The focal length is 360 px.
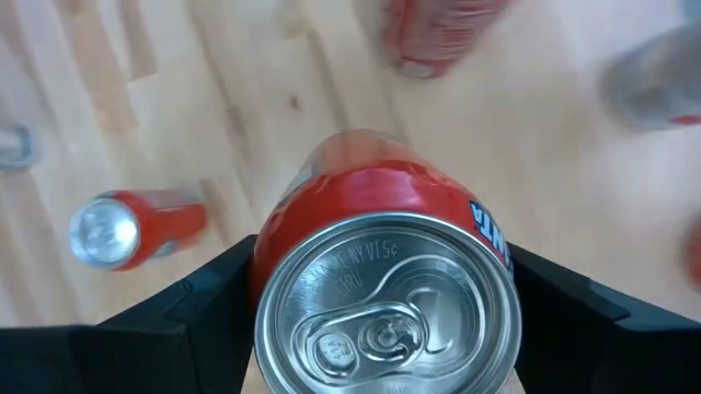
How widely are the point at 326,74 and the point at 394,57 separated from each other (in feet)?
0.61

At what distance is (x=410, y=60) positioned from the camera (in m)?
0.20

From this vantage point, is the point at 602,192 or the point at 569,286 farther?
the point at 602,192

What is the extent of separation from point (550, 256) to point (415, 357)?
205 mm

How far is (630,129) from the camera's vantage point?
0.23 meters

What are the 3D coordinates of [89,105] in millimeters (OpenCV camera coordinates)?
(-291, -99, 395)

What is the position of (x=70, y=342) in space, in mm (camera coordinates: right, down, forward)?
(-30, 16, 37)

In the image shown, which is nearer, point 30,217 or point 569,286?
point 569,286

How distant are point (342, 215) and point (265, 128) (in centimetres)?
34.0

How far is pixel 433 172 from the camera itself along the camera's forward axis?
84 mm

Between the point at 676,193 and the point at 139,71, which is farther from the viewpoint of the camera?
the point at 139,71

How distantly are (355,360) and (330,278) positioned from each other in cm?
1.9

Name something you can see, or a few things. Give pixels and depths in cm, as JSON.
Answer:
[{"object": "red can", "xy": [383, 275], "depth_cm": 7.2}]

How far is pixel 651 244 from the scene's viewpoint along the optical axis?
0.23 meters

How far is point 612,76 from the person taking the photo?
22.3 centimetres

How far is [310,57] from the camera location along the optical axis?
38.7 centimetres

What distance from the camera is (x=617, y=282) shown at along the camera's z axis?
237 mm

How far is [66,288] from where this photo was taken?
0.40 m
